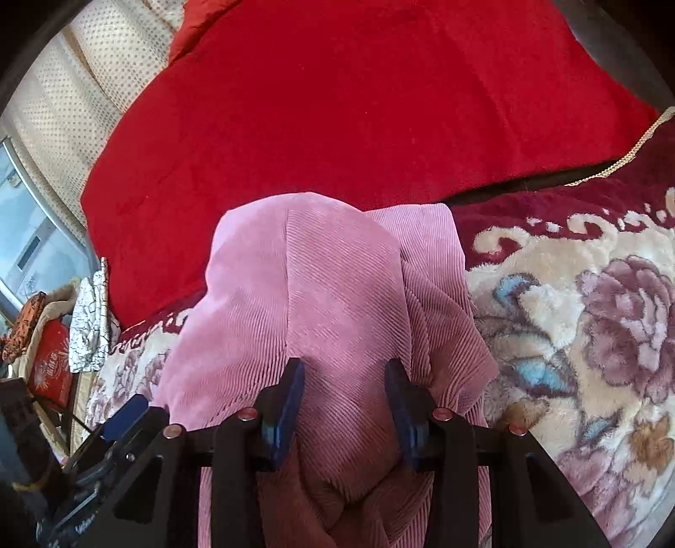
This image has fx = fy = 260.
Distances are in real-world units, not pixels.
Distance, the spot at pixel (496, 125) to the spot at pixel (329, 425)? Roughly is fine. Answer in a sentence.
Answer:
A string stretched from the spot at pixel (496, 125) to the spot at pixel (329, 425) would measure 32 centimeters.
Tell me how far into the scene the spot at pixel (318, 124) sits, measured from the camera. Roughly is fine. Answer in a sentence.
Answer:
The z-distance from the camera to the spot at pixel (318, 124) is 28 centimeters.
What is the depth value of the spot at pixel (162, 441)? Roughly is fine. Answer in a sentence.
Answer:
The depth at the spot at pixel (162, 441) is 6 centimeters.
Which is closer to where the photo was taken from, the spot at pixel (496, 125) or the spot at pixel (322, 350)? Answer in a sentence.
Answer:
Depth-wise, of the spot at pixel (496, 125) and the spot at pixel (322, 350), the nearer is the spot at pixel (322, 350).
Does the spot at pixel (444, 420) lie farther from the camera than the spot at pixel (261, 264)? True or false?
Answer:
False
